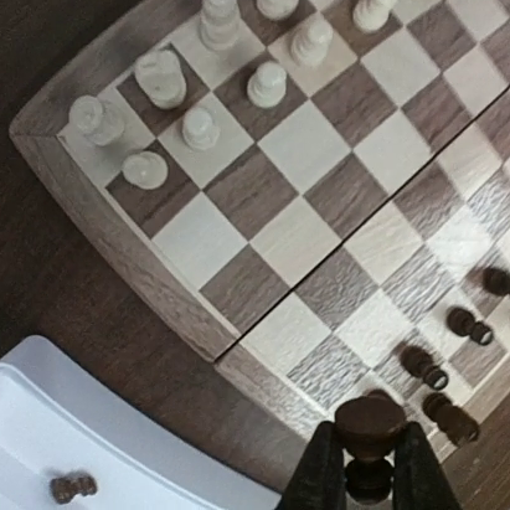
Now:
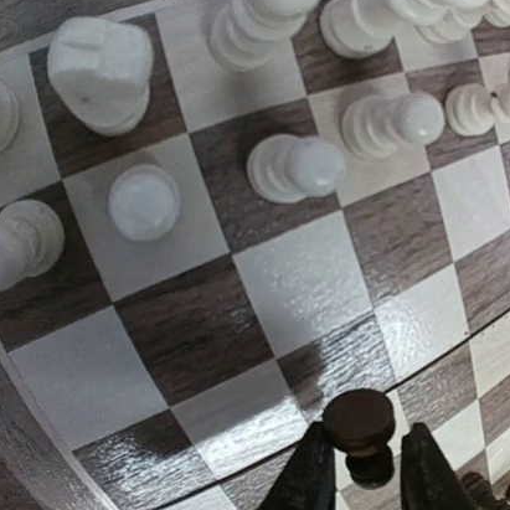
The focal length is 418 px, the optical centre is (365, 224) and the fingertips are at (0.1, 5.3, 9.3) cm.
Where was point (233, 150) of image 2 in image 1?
[238, 90]
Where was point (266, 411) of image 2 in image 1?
[307, 231]
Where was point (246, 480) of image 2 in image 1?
[310, 285]
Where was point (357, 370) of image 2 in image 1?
[357, 192]
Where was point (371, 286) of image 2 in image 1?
[345, 137]
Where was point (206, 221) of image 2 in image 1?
[236, 130]
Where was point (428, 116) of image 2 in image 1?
[321, 29]
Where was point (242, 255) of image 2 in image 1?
[262, 141]
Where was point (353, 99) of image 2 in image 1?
[292, 38]
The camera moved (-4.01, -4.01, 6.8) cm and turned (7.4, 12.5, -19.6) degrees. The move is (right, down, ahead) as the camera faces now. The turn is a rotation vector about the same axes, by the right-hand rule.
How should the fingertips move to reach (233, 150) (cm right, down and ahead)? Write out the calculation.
Match in image 1: (238, 90)
Lens distortion: too large to triangulate
Depth ≈ 9.2 cm
Right of the camera = (x - centre x) * depth / focal length = (233 - 365) * 9.2 / 418 = -2.9 cm
Down from the camera = (y - centre y) * depth / focal length = (150 - 224) * 9.2 / 418 = -1.6 cm
From the fingertips = (right, down, depth) - fingertips = (-2.9, -1.6, 9.2) - (0.1, 5.3, 9.3) = (-3.0, -6.9, -0.1) cm
Would closing now pinch that exact spot? no
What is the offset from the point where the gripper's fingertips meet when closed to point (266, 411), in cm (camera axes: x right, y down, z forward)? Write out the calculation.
Match in image 1: (307, 231)
Lens distortion: too large to triangulate
Depth ≈ 10.3 cm
Right of the camera ≈ -2.7 cm
Down from the camera ≈ 5.0 cm
From the fingertips = (right, down, depth) - fingertips = (-2.7, 5.0, 10.3) - (0.1, 5.3, 9.3) = (-2.8, -0.3, 1.0) cm
Would closing now pinch that exact spot? maybe
